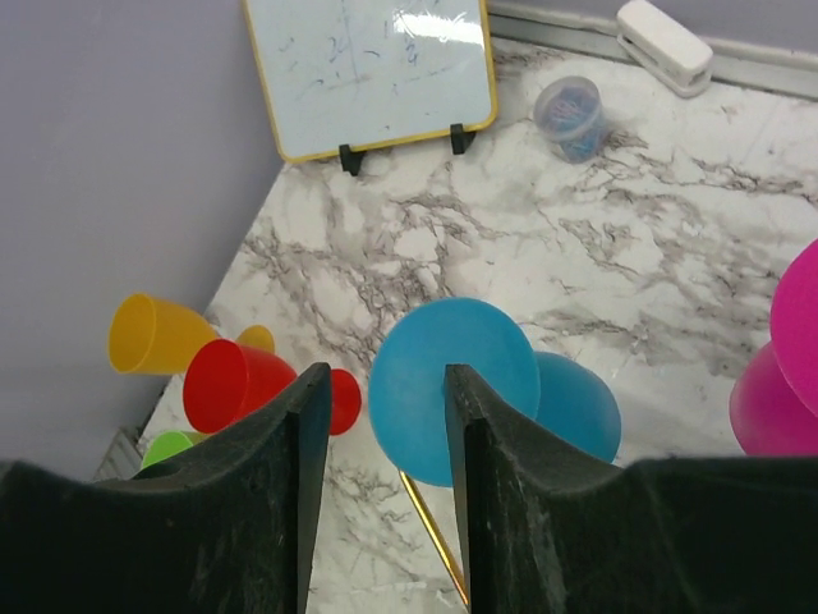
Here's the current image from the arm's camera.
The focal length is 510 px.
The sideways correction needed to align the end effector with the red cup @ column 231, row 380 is 16.1 cm left.
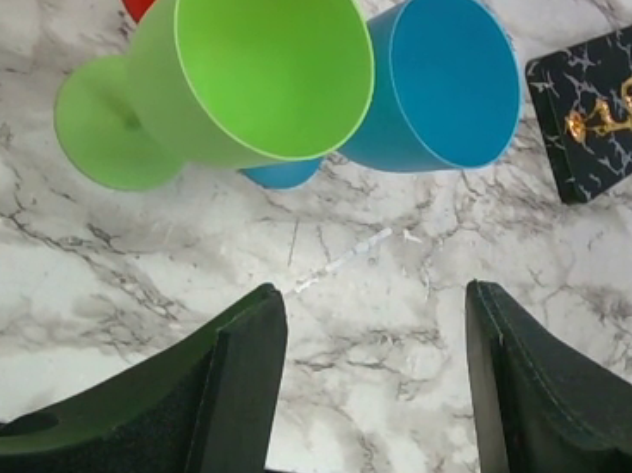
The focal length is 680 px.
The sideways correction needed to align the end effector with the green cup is 6.5 cm left.
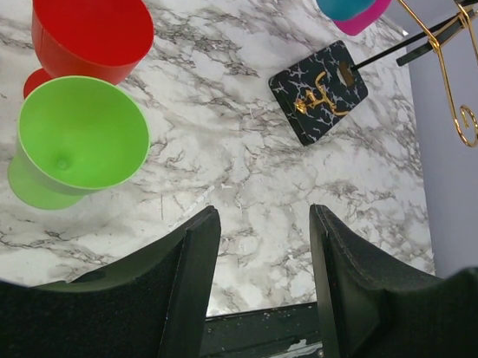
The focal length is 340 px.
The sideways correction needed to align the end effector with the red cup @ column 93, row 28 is 15.5 cm left.
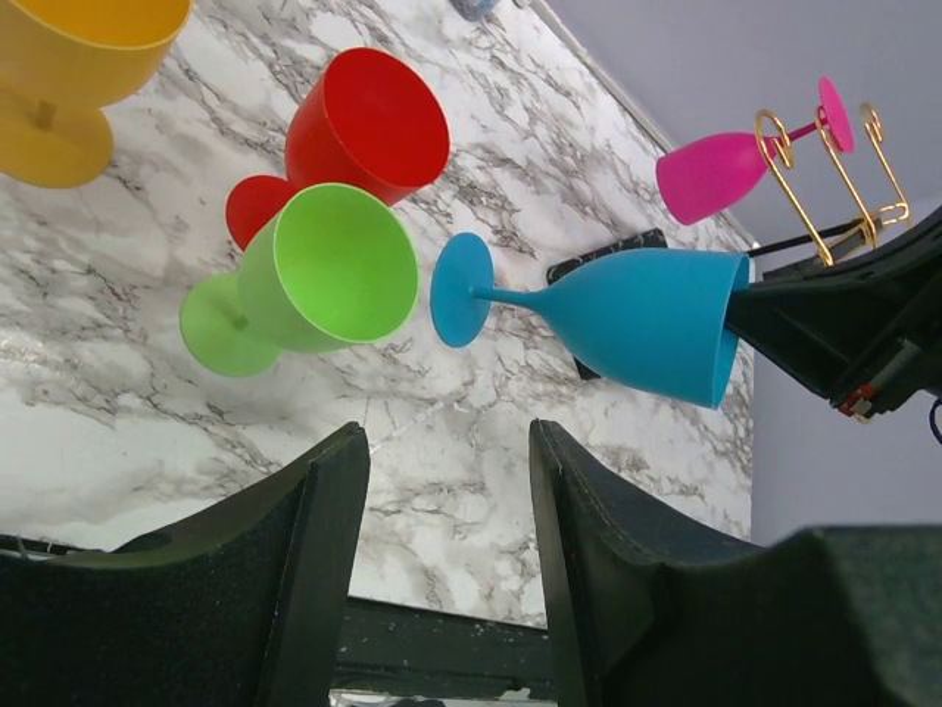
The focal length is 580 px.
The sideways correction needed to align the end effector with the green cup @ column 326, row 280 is 8.3 cm left.
